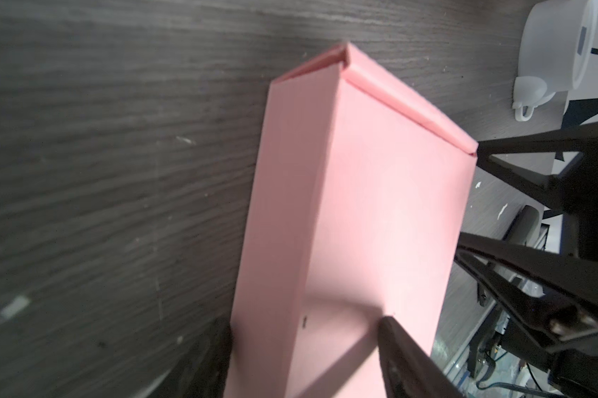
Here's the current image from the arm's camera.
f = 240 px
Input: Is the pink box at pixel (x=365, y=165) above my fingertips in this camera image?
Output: Yes.
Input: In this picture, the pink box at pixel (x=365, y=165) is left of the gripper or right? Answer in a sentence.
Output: Pretty sure it's right.
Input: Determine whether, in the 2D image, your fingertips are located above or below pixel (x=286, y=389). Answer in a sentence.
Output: The fingertips appear above pixel (x=286, y=389) in the 2D image.
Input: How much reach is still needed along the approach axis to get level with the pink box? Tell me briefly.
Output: Something like 1.1 centimetres.
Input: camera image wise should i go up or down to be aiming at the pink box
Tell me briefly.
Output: Up, in the image.
